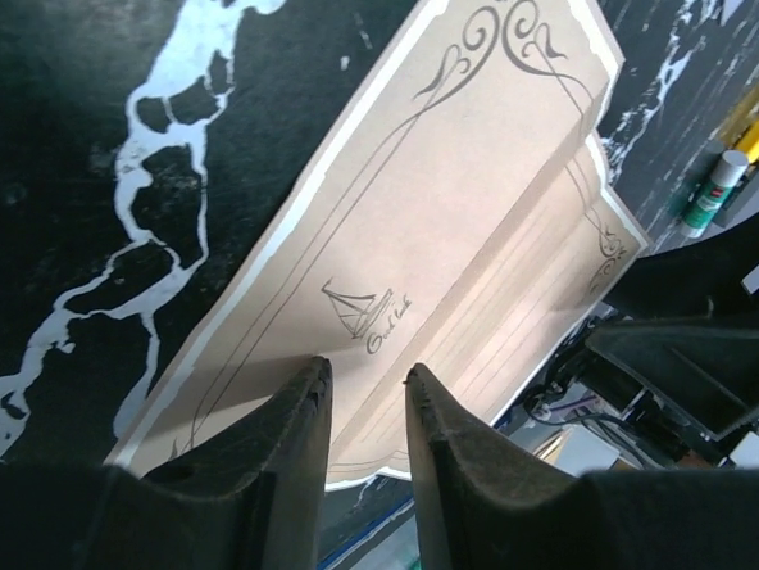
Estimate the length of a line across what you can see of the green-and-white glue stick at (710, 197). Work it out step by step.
Real span ≈ 8.0 cm
Opposite edges: (686, 234), (741, 152)
Span in the image = √((741 - 686)² + (234 - 152)²) = 99 px
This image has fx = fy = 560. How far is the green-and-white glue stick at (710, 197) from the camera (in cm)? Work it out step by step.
Distance = focal length × real span / span in the image = 560 × 8.0 / 99 = 45.3 cm
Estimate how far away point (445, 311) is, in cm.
21.1
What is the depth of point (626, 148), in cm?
24.9
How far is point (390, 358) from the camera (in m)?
0.201
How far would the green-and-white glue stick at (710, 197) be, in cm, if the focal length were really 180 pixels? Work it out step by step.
Distance = focal length × real span / span in the image = 180 × 8.0 / 99 = 14.5 cm
